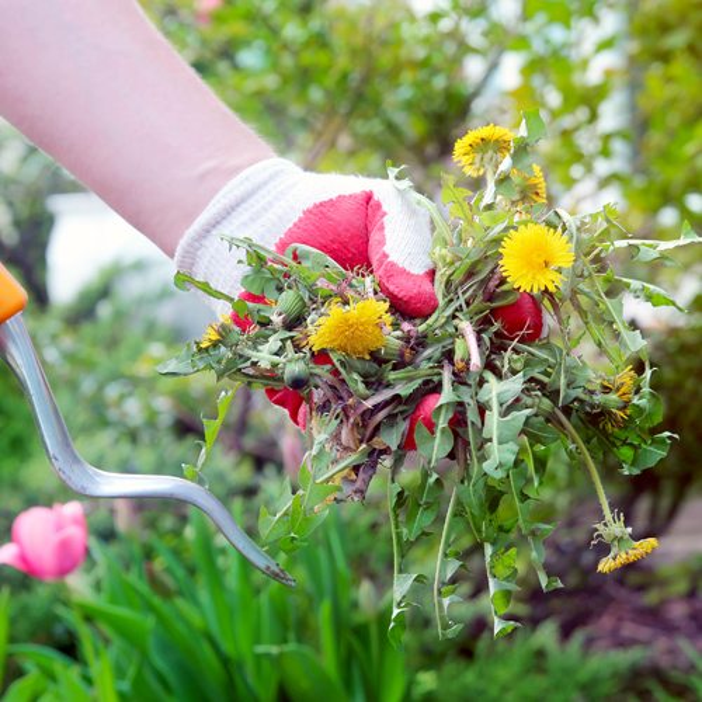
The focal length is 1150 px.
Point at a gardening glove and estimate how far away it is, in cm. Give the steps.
Location: (319, 226)
Endpoints: (198, 218), (428, 243)
Size in pixels = sqrt((428 - 198)^2 + (243 - 218)^2) = 231 px
Real size: about 13.7 cm
Distance = focal length * real size / size in pixels = 1150 * 13.7 / 231 = 68.2 cm
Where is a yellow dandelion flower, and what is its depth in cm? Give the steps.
Location: (353, 327)
Endpoints: (308, 341), (391, 318)
Size in pixels = sqrt((391 - 308)^2 + (341 - 318)^2) = 86 px
Real size: about 4.0 cm
Distance = focal length * real size / size in pixels = 1150 * 4.0 / 86 = 53.5 cm
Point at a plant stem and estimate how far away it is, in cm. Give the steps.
Location: (445, 531)
Endpoints: (440, 639), (462, 440)
Size in pixels = sqrt((462 - 440)^2 + (639 - 440)^2) = 200 px
Real size: about 10.0 cm
Distance = focal length * real size / size in pixels = 1150 * 10.0 / 200 = 57.5 cm
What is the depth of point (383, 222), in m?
0.653
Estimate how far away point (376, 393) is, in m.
0.562
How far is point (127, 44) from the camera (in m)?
0.730
